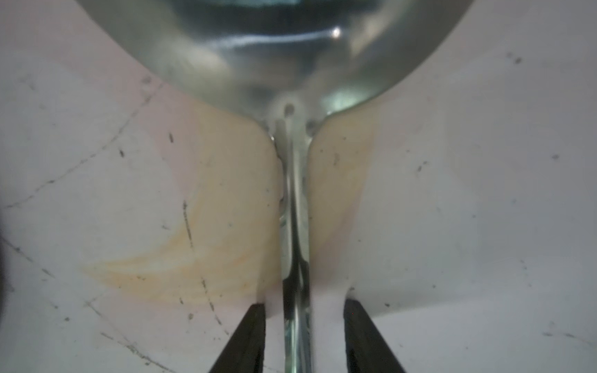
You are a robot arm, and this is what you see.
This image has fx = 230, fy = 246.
Operator: camera to point column 332, row 171 distance pls
Measure in mm.
Robot: 80 mm
Operator: Point column 148, row 308 — depth? Measure in mm.
Robot: 106 mm
Operator: i need the depth for point column 118, row 127
Measure in mm.
Robot: 82 mm
